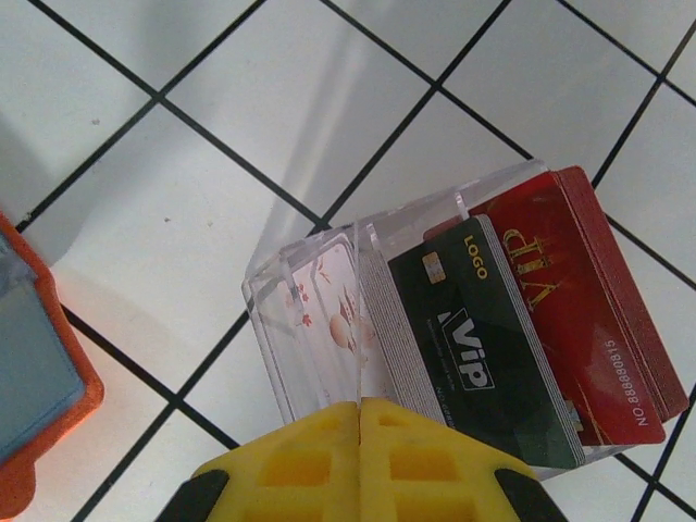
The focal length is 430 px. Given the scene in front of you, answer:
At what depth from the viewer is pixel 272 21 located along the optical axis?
22.2cm

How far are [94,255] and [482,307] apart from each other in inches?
6.40

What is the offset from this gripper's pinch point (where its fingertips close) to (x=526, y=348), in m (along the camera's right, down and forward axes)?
(0.054, -0.008, 0.041)

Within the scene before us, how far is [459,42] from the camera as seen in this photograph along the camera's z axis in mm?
236

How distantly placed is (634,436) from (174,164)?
207 millimetres

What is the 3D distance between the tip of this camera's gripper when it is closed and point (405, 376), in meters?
0.048

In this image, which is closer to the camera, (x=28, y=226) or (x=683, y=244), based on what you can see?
(x=28, y=226)

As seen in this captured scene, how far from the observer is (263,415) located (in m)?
0.183

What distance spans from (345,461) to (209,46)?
0.707 feet

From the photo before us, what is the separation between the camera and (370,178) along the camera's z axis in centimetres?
21.2

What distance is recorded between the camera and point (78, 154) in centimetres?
19.4

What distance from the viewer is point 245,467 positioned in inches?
2.54

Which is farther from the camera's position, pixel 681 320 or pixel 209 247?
pixel 681 320

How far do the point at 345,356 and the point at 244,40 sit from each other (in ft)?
0.552

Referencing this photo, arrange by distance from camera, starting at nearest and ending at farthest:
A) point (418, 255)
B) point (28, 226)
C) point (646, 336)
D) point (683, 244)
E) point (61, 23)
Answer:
1. point (646, 336)
2. point (418, 255)
3. point (28, 226)
4. point (61, 23)
5. point (683, 244)

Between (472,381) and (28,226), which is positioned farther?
(28,226)

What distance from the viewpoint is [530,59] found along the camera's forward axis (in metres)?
0.241

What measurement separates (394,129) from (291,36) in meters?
0.072

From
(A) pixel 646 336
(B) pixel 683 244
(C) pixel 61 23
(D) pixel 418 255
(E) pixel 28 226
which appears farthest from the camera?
(B) pixel 683 244

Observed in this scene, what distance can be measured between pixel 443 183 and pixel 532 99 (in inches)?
2.98

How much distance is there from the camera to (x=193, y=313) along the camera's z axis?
187 millimetres

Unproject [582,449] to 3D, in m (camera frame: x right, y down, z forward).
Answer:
(0.072, 0.057, 0.131)

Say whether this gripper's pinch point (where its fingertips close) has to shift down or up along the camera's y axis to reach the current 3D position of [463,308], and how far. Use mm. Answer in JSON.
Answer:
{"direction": "up", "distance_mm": 19}

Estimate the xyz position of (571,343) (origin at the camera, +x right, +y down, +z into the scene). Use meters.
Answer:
(0.072, 0.025, 0.137)

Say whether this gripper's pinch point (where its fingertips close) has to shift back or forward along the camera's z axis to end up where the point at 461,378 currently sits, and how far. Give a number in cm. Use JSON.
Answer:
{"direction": "forward", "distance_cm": 6.2}

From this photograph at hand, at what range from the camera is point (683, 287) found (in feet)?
0.741

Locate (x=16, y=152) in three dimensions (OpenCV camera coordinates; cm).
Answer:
(-14.8, -5.0, 19.0)
